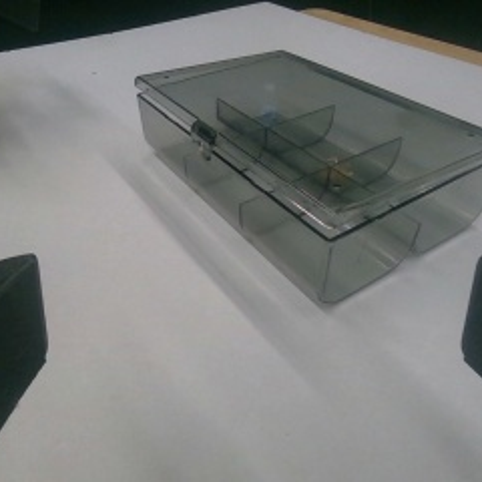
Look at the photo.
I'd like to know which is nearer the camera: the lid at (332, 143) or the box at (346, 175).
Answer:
The box.
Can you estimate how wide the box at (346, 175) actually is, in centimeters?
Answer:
19.5 cm.
